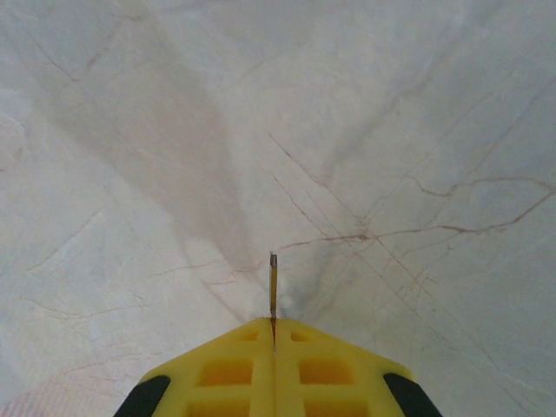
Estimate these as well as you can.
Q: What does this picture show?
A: A yellow gripper holds a thin, brownish metal object upright in front of a pale, marble-like surface with reddish veins.
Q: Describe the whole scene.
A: Two yellow gripper fingers with dark parts at their outer sides come in from the bottom of the view, closed on a thin, brownish metal piece. Behind them is a pale grey, marble-like surface crossed by reddish-brown veins. Soft shadows fall across the surface, and there is a faint pinkish patterned patch in the lower left corner.
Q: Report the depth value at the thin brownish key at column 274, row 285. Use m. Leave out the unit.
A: 0.107
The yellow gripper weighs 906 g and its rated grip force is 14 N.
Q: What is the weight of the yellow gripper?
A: The yellow gripper weighs 906 g.
